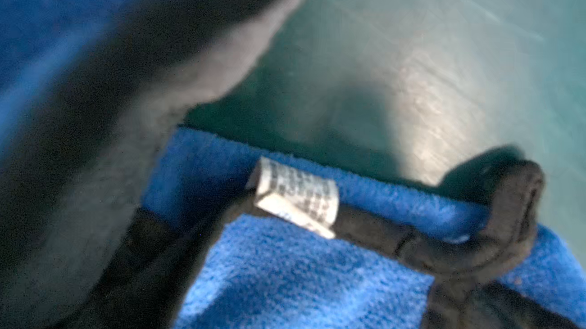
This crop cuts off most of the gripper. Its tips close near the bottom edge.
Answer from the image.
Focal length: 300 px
1. What move in the plane perpendicular to the gripper's axis makes the tool tip face the blue cloth near (296, 328) head-on?
0.0 inches left, then 0.3 inches down
